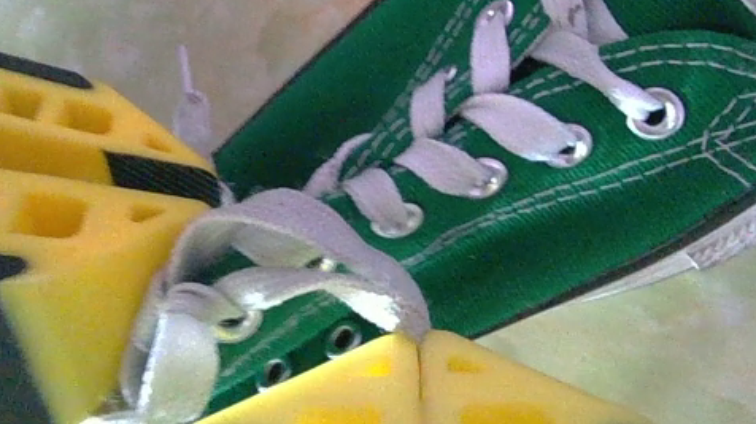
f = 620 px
> If arms enter from the left and right edges of the photo and the nearer arm always does the grasp, should the left arm take the top eyelet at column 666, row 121?
No
> Turning the photo upside down by spinning it 180 degrees, on which side would the top eyelet appear, left or right?
Left
